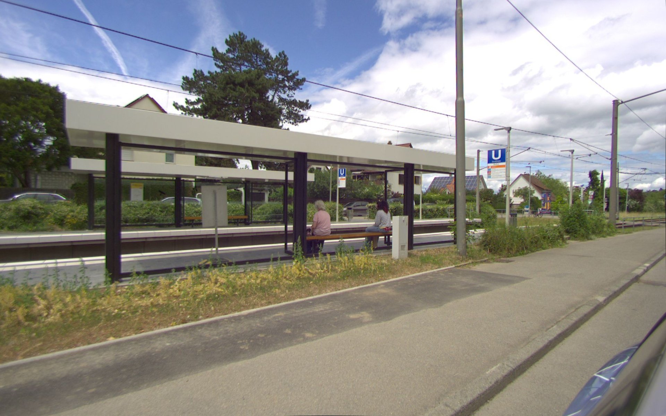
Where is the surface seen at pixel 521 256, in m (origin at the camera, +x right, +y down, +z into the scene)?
(5.57, 1.45, 9.96)

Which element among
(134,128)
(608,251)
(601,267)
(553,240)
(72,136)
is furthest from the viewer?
(553,240)

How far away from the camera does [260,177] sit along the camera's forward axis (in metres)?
17.1

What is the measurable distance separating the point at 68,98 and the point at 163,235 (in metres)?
10.0

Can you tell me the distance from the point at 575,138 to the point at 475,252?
74.6 ft

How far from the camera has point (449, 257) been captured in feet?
29.3

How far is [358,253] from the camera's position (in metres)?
8.71

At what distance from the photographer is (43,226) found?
14594mm

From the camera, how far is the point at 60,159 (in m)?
21.8

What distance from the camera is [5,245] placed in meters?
11.5

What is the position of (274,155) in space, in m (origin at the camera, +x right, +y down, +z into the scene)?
(-1.35, -1.16, 8.54)

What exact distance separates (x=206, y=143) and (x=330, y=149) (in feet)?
8.91

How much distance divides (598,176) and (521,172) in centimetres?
1328

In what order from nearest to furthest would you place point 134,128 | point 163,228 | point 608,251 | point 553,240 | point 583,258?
1. point 134,128
2. point 583,258
3. point 608,251
4. point 553,240
5. point 163,228

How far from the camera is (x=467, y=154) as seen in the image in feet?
36.0

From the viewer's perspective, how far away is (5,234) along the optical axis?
12.7 m

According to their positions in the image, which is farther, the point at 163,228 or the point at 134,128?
the point at 163,228

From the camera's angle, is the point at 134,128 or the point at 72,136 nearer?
the point at 134,128

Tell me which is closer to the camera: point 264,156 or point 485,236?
point 264,156

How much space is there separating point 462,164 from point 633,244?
8.00 m

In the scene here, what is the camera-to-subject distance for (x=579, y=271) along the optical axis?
7.54 meters

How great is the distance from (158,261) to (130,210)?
36.9ft

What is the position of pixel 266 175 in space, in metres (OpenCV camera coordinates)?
(-3.07, -1.36, 17.16)
